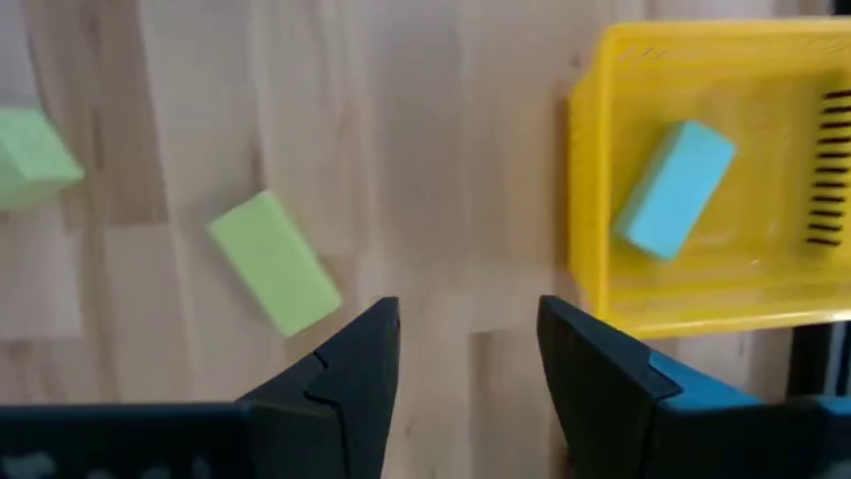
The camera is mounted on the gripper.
Question: Would the light green block at [255, 233] get closer to the centre if the camera's view shifted left?
(A) no (B) yes
Answer: B

Question: After flipping this image so top swaps with bottom, is the yellow bin at [751, 77] on the right or left?
(A) left (B) right
Answer: B

Question: Which side should I shove the light green block at [255, 233] from, left or right, so it slides out of the frame across the closer side edge?
(A) left (B) right
Answer: B

Question: If you cut the picture in two and binned the half with the part of the yellow bin at [751, 77], which half, left or right, did you bin?
(A) left (B) right
Answer: B

